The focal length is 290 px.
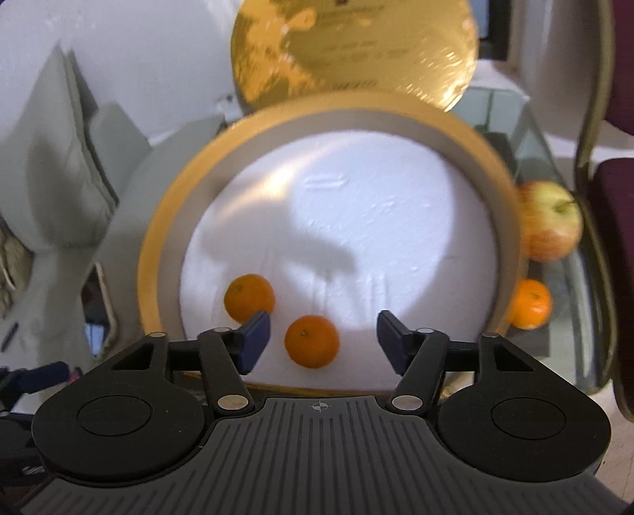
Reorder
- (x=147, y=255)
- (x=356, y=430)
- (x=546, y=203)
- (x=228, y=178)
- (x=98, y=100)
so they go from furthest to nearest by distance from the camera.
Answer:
(x=98, y=100) > (x=228, y=178) > (x=147, y=255) > (x=546, y=203) > (x=356, y=430)

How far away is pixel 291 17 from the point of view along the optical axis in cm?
34.0

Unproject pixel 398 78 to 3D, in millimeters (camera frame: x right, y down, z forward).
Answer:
(101, -238, 341)

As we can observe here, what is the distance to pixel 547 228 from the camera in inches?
7.91

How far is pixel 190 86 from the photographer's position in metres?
0.499

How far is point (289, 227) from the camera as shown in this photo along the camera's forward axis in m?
0.314

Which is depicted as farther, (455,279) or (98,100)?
(98,100)

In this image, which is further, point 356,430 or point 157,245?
point 157,245

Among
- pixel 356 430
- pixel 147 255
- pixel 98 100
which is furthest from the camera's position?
pixel 98 100

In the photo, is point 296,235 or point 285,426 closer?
point 285,426

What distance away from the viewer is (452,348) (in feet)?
0.272

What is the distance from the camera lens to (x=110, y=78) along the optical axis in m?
0.449

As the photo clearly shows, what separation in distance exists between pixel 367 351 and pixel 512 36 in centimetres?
58.2

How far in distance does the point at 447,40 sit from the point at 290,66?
0.760 ft

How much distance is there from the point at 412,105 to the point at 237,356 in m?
0.314

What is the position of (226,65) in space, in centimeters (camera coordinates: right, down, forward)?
(-18.4, -35.6, 45.6)

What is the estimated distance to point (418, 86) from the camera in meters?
0.337

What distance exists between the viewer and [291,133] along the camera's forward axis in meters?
0.366

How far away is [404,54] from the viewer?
0.330 metres

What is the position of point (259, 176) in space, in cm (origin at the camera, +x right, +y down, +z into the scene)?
(-8.2, -9.9, 36.2)

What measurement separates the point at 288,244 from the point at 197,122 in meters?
0.379

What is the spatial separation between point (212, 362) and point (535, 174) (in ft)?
1.464

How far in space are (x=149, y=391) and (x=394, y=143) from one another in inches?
13.86
